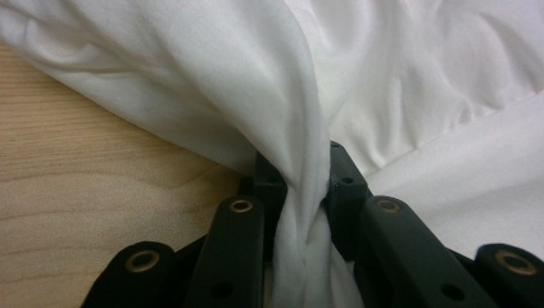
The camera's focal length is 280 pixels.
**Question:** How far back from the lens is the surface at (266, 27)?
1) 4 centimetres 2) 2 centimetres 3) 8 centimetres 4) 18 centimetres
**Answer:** 3

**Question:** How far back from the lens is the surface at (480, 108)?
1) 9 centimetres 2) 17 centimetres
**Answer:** 2

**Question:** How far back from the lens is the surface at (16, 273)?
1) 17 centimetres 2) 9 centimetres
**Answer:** 2

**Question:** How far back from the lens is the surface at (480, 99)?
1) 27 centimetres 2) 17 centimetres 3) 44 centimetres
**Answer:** 2

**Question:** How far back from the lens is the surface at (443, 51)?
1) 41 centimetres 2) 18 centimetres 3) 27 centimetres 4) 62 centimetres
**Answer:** 2

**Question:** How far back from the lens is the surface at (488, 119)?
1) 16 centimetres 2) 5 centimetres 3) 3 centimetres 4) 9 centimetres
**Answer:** 1

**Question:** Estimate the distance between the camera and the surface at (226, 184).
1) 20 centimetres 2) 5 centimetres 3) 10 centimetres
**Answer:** 3

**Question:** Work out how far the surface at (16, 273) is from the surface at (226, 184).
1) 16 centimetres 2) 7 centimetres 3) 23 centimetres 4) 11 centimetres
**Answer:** 2

